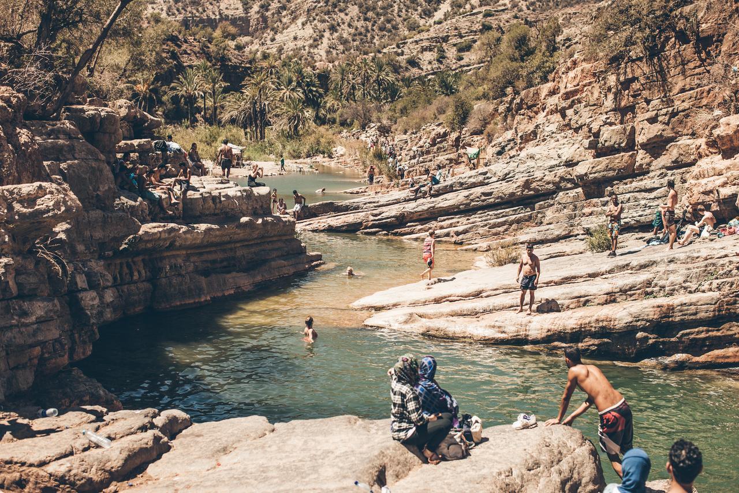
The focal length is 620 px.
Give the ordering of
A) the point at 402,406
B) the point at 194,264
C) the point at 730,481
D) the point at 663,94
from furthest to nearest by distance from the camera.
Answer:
the point at 663,94 > the point at 194,264 > the point at 730,481 > the point at 402,406

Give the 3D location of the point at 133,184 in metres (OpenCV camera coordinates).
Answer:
(-7.46, -1.95, 19.53)

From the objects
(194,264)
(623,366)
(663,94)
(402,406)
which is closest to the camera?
(402,406)

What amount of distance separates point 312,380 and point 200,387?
8.11 ft

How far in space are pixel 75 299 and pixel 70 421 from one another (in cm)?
561

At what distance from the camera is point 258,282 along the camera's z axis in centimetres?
2250

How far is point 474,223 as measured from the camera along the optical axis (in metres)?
31.2

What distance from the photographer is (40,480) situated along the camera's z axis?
7.62m

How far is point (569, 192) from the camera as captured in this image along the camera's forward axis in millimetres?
29406

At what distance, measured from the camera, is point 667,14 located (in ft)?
86.7

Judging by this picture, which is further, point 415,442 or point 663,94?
point 663,94

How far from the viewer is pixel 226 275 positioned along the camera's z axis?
21469 mm

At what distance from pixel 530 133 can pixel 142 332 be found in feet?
89.6

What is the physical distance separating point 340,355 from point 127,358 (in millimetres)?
5362

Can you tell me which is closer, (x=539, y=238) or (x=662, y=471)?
(x=662, y=471)

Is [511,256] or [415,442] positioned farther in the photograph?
[511,256]

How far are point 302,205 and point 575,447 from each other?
97.8 feet

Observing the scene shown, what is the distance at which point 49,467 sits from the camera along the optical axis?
775cm

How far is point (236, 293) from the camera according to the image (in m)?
21.5

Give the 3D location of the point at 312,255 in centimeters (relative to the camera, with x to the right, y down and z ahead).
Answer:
(-237, 36, 2577)

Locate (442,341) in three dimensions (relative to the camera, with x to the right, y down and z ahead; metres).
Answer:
(1.93, 2.52, 16.38)

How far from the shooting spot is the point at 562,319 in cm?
1537

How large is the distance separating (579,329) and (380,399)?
18.2ft
